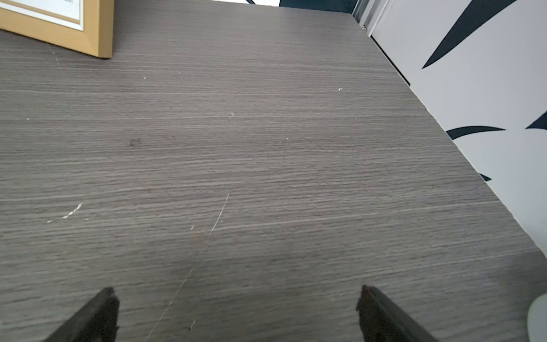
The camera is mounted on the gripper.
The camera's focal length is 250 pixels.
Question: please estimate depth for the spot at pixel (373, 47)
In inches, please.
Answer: 14.2

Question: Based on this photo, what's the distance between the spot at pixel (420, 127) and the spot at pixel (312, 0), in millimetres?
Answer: 291

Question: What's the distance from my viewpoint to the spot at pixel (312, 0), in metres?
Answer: 0.429

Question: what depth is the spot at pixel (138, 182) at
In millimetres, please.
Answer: 162

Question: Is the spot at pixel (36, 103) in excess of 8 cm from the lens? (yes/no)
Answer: Yes

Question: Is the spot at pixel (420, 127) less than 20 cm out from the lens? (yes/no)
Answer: No

